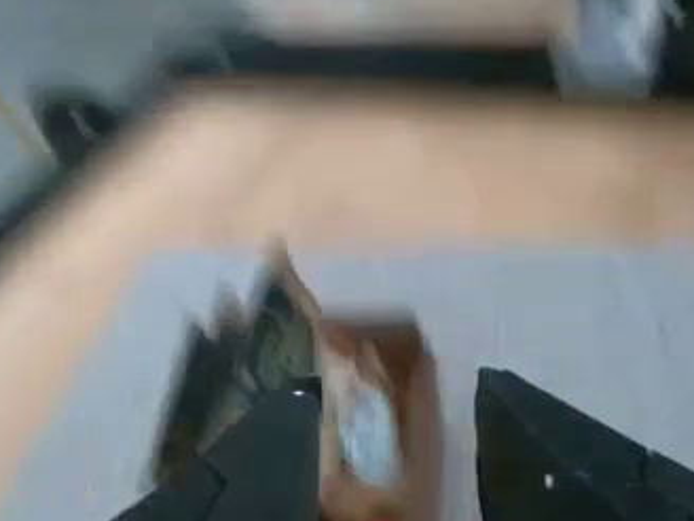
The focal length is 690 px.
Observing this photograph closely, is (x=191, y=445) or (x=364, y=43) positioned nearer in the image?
(x=191, y=445)

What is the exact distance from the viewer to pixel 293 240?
379mm

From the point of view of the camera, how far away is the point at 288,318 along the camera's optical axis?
19.1cm

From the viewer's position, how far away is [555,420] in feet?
0.28

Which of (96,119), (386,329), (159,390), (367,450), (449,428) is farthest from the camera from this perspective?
(96,119)

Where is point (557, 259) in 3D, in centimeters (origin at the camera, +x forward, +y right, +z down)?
(33.4, 10.1, 0.0)

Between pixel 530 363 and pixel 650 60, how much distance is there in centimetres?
23.9

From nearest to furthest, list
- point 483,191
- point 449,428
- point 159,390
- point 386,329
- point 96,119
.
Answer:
point 386,329 → point 449,428 → point 159,390 → point 483,191 → point 96,119

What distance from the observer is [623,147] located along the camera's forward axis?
0.39 meters

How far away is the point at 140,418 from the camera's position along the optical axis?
299 millimetres

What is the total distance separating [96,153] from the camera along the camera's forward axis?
0.47 meters

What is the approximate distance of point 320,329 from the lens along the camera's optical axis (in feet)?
0.65

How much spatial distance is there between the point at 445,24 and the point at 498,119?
136mm

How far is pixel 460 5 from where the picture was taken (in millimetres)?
567

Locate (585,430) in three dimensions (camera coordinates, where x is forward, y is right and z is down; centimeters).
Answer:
(8.1, 2.8, 2.0)

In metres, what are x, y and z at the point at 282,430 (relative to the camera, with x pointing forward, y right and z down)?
(0.082, -0.008, 0.020)

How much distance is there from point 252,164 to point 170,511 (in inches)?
15.70

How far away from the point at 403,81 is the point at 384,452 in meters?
0.33

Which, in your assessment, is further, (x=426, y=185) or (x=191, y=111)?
(x=191, y=111)

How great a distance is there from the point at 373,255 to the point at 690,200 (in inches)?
6.40

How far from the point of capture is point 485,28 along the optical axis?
1.704 feet

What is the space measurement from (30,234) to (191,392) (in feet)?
0.94

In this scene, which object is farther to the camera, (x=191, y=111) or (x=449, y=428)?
(x=191, y=111)
